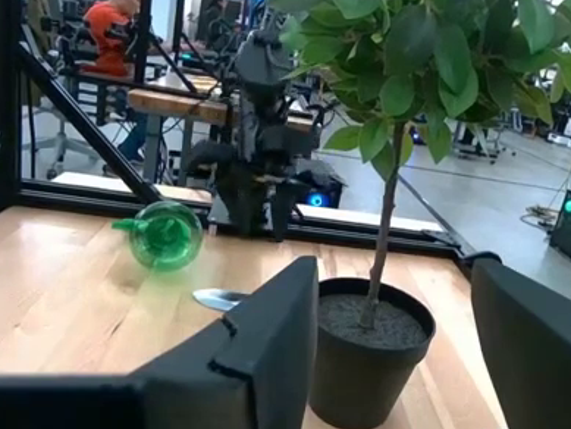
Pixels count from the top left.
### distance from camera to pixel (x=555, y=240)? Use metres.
3.456 m

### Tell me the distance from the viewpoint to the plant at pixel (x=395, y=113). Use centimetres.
25.9 cm

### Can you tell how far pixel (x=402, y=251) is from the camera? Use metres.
0.796 m

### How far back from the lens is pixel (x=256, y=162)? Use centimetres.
57.5 cm

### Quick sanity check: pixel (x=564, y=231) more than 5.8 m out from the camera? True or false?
False

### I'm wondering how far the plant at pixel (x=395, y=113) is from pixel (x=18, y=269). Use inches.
19.8 in

